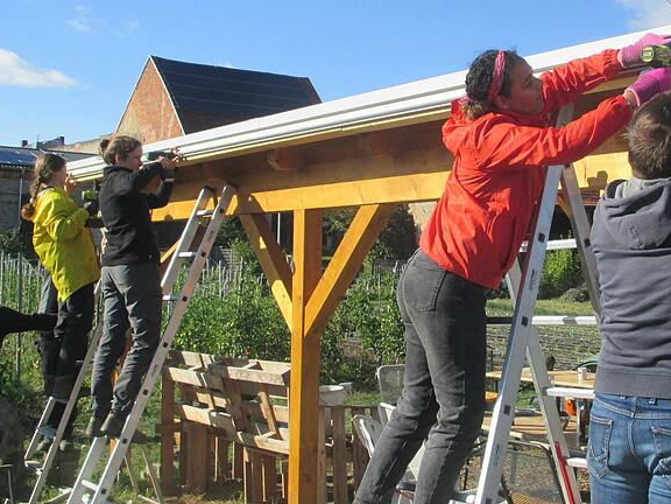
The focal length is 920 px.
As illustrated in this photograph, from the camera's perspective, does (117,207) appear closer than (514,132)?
No

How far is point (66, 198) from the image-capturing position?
644 centimetres

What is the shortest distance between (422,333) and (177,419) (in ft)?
19.6

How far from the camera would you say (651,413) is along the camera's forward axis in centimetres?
248

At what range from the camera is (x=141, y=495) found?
7345mm

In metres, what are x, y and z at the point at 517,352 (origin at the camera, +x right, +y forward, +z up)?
(0.64, 3.19, -0.35)

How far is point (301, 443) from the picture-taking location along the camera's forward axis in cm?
595

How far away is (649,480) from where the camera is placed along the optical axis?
2586mm

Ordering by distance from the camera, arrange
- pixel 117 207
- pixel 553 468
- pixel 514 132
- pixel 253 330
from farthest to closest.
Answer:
pixel 253 330, pixel 117 207, pixel 553 468, pixel 514 132

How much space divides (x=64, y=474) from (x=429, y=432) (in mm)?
4427

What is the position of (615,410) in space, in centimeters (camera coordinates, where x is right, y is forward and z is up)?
(80, 259, -45)

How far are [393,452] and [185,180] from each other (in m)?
4.25

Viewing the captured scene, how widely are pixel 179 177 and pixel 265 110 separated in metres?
20.5

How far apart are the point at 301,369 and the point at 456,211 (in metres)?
2.88

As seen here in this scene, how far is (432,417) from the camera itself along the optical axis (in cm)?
345

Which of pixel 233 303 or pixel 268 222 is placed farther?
pixel 233 303

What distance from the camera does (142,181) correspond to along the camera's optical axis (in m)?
5.74

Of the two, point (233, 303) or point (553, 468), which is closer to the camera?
point (553, 468)

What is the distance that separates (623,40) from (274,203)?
3.20m

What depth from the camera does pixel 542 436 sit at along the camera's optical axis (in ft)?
22.5

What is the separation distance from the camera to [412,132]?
15.9ft

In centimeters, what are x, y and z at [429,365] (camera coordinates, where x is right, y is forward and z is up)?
(33, 325, -40)

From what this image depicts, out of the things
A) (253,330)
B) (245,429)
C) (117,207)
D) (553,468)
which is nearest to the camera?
(553,468)
